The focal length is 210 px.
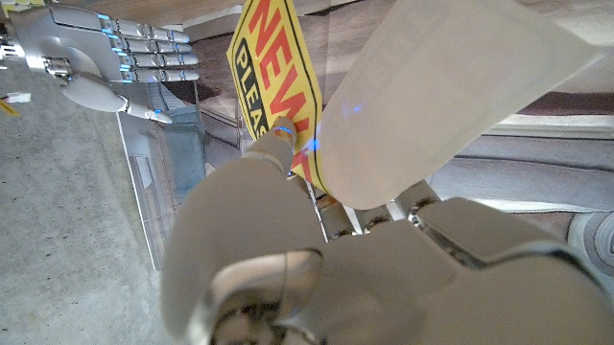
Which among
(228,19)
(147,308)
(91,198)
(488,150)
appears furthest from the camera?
(147,308)

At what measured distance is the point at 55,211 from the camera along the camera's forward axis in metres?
0.637

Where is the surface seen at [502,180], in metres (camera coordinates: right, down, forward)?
(0.392, 0.002, 0.421)

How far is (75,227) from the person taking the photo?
2.233ft

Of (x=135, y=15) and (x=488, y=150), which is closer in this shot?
(x=488, y=150)

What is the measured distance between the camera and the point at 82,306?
0.717 m

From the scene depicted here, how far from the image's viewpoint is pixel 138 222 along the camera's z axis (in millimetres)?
848

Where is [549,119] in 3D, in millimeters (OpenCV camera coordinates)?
(402, -90, 349)

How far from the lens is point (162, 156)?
81.6 cm

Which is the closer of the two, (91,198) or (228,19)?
(228,19)

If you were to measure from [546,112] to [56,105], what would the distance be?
1.146 meters

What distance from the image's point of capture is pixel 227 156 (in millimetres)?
620

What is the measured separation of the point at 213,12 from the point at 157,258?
832 millimetres

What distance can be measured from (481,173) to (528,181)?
75mm

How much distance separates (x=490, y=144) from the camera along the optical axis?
15.67 inches

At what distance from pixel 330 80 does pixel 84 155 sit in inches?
31.79

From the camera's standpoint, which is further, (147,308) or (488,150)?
(147,308)

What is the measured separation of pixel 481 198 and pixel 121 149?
109.3 cm

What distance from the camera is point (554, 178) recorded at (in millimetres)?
380

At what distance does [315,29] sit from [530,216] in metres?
0.558

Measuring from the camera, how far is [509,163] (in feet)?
1.319

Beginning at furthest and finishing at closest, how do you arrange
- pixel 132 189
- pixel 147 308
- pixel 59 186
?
1. pixel 147 308
2. pixel 132 189
3. pixel 59 186

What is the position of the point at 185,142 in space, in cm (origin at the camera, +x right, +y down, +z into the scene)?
(-40.3, -11.6, 73.0)
